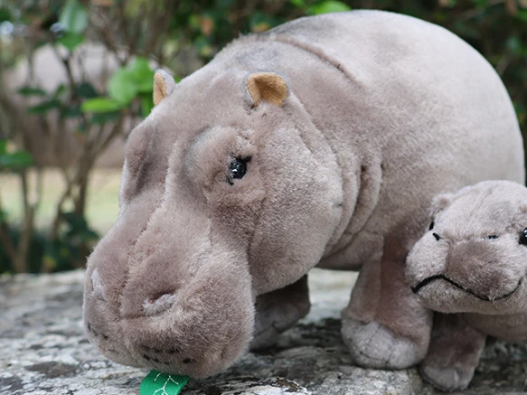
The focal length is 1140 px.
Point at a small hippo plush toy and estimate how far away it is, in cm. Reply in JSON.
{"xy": [513, 286], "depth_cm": 59.2}
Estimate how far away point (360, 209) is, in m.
0.655
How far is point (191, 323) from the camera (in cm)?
56.9
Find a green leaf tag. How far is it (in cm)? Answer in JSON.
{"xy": [161, 390], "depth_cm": 59.2}
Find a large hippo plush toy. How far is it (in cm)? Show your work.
Position in the image: (294, 191)
Endpoints: (88, 332), (478, 57)
Size in the image = sqrt((478 - 88)^2 + (332 - 57)^2) = 477 px
Physical size ≈ 25.9 cm
Depth = focal length * physical size / size in the image = 1140 * 25.9 / 477 = 61.9 cm
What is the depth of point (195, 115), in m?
0.603
